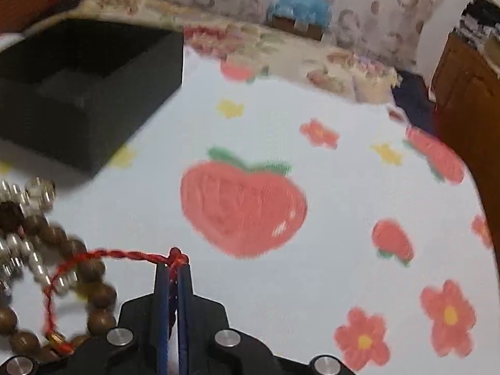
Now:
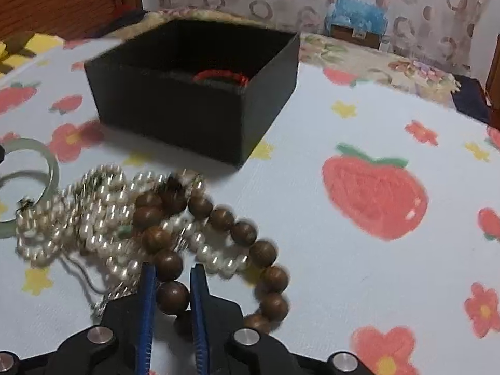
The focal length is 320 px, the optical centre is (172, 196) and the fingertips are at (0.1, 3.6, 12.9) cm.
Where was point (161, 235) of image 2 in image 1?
out of view
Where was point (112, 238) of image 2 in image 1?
out of view
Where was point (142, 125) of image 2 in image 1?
[10, 132]
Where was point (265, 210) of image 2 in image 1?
[108, 223]
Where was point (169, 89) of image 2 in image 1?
[26, 99]
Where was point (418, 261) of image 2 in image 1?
[279, 285]
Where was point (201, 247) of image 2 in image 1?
[37, 264]
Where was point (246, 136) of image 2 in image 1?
[96, 145]
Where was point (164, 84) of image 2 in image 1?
[22, 94]
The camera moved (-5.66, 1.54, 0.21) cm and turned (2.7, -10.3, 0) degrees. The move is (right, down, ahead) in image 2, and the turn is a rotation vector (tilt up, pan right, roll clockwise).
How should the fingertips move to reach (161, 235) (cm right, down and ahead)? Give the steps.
In image 1: out of view, so can't triangulate
Depth by eye ≈ 14.2 cm
Right of the camera = (x − centre x) × depth / focal length = (161 − 172) × 14.2 / 320 = -0.5 cm
Down from the camera = (y − centre y) × depth / focal length = (235 − 196) × 14.2 / 320 = 1.7 cm
Offset = (right, down, depth) − fingertips = (-0.5, 1.7, 14.2) − (0.1, 3.6, 12.9) = (-0.6, -1.9, 1.3) cm
Would closing now pinch that exact spot? no
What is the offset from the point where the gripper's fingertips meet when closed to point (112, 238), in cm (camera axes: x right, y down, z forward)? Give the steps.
In image 1: out of view, so can't triangulate
Depth by eye ≈ 16.3 cm
Right of the camera = (x − centre x) × depth / focal length = (112 − 172) × 16.3 / 320 = -3.1 cm
Down from the camera = (y − centre y) × depth / focal length = (238 − 196) × 16.3 / 320 = 2.1 cm
Offset = (right, down, depth) − fingertips = (-3.1, 2.1, 16.3) − (0.1, 3.6, 12.9) = (-3.2, -1.5, 3.4) cm
Would closing now pinch that exact spot? no
